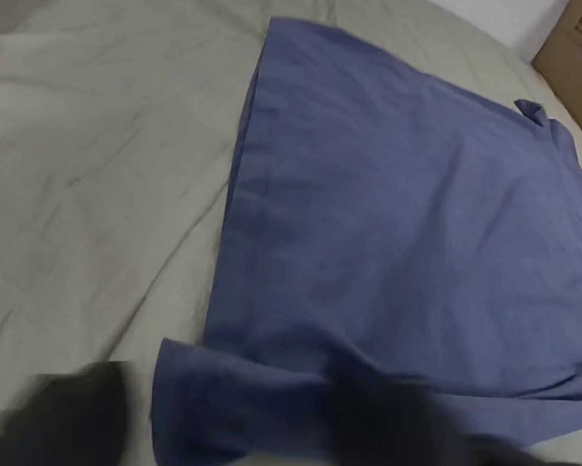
**Straight-line distance, point (x=33, y=130) to point (x=414, y=77) in centimetres?**
41.4 centimeters

**Straight-line distance, point (x=503, y=153) to point (x=38, y=70) in centimetres?**
50.4 centimeters

**Straight-line distance, point (x=344, y=109) to point (x=380, y=53) in centimetres?**
16.8 centimeters

**Which has the larger depth value, point (x=344, y=109) or point (x=414, y=77)?**
point (x=414, y=77)

**Is point (x=33, y=130) further back in the scene than point (x=38, y=70)?**
no

